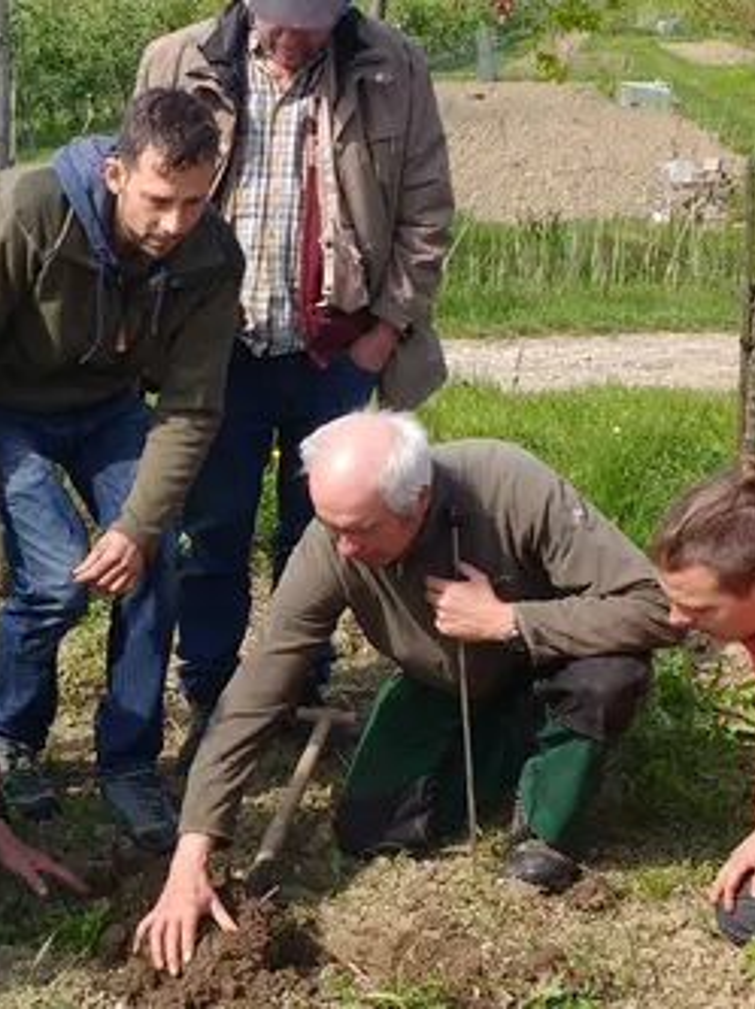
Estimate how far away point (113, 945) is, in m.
4.008
